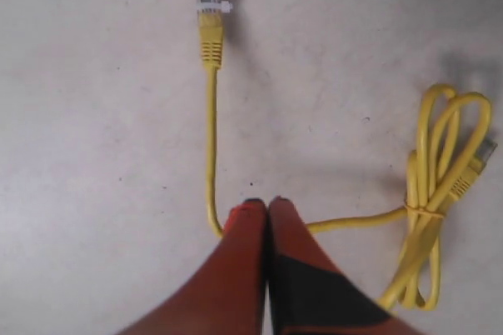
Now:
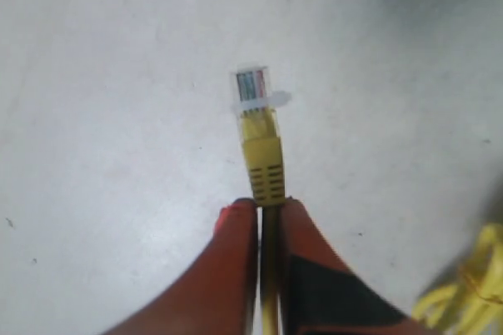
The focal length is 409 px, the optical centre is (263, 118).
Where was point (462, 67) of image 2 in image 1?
[362, 52]
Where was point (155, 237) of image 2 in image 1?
[41, 151]
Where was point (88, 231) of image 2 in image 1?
out of view
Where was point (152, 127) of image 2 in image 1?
[73, 34]
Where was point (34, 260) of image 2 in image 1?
out of view
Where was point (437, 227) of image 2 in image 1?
[312, 188]
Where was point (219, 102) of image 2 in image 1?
[150, 27]
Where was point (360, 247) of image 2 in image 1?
[244, 195]
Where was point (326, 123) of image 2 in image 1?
[244, 73]
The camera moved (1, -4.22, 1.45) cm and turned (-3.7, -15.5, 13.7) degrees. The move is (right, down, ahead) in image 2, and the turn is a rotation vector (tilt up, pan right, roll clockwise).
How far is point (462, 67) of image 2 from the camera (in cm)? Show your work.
In image 1: (362, 52)
Lens distortion: small
Corrected for the turn = (362, 52) rotated by (3.7, 15.5, -13.7) degrees = (467, -23)
Shift in y = -23 - 67 = -90 px
Pixels from centre = -23 - 118 = -141 px
Depth = (focal length · move down - pixels from centre · move ahead) / shift = (409 · (-4.22) - (-141) · 1.45) / (-90) = (-1725.98 - (-204.45)) / (-90) = -1521.53 / (-90) = 16.9 cm
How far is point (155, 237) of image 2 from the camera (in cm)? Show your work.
In image 1: (41, 151)
Lens distortion: small
Corrected for the turn = (41, 151) rotated by (3.7, 15.5, -13.7) degrees = (178, 157)
Shift in y = 157 - 237 = -80 px
Pixels from centre = 157 - 118 = 39 px
Depth = (focal length · move down - pixels from centre · move ahead) / shift = (409 · (-4.22) - 39 · 1.45) / (-80) = (-1725.98 - 56.55) / (-80) = -1782.53 / (-80) = 22.3 cm
